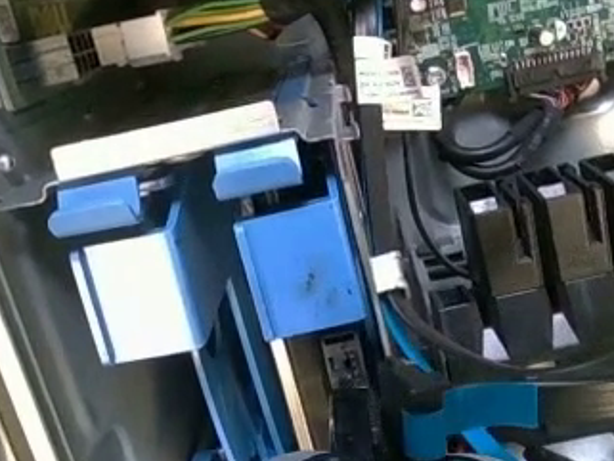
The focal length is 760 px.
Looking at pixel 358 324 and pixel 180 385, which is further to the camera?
pixel 180 385

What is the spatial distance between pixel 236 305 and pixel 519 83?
14.2 cm

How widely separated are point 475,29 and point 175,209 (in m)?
0.160

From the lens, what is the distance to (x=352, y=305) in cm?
15.5

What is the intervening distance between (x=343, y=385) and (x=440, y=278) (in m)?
0.106

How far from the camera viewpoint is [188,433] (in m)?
0.235

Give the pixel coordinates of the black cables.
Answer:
(611, 375)

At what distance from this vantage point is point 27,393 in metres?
0.148

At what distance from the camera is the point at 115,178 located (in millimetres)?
150

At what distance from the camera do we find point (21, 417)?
0.149 m

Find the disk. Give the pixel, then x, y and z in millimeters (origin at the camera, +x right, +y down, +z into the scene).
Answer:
[301, 270], at (-1, 8, 152)

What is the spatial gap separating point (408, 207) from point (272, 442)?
11.0 centimetres

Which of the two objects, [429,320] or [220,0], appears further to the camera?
[429,320]

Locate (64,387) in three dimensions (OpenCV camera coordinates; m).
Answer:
(-0.052, 0.033, 0.164)

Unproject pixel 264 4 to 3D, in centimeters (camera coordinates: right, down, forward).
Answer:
(-1.1, -6.2, 20.3)

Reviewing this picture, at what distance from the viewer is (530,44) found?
270 mm

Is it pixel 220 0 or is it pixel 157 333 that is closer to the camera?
pixel 157 333

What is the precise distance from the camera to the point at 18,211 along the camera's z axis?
0.508ft

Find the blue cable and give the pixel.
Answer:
(477, 414)

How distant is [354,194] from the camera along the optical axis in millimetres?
154
